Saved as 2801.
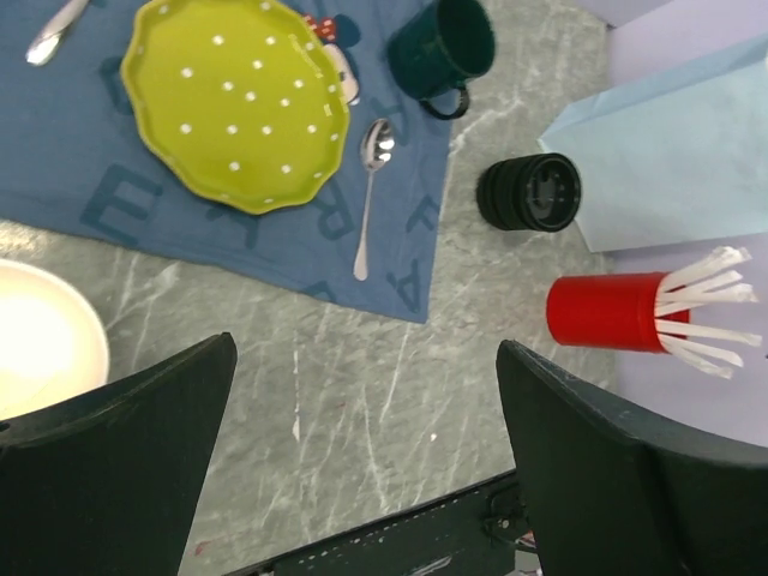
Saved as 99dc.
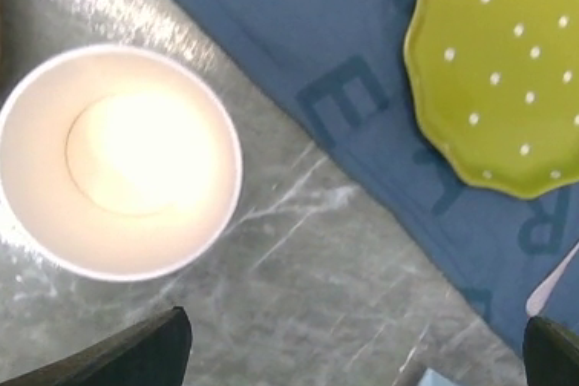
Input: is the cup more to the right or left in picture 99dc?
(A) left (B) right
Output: A
